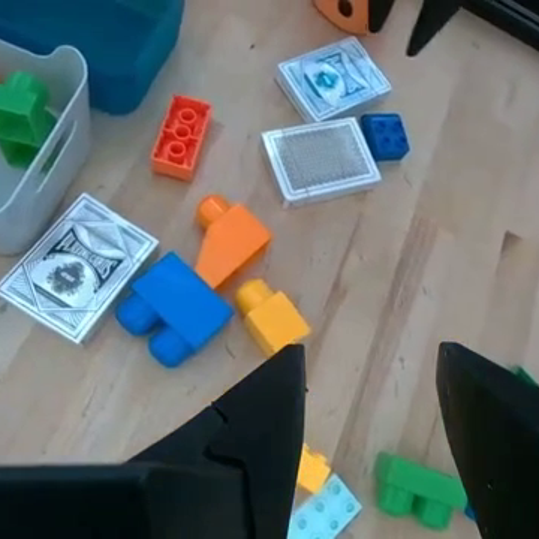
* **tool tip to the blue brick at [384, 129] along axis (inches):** 14.3
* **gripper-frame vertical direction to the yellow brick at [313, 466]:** down
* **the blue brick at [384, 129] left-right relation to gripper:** right
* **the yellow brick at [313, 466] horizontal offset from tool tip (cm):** left by 1.7
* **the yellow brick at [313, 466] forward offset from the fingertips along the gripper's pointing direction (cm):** 16.6
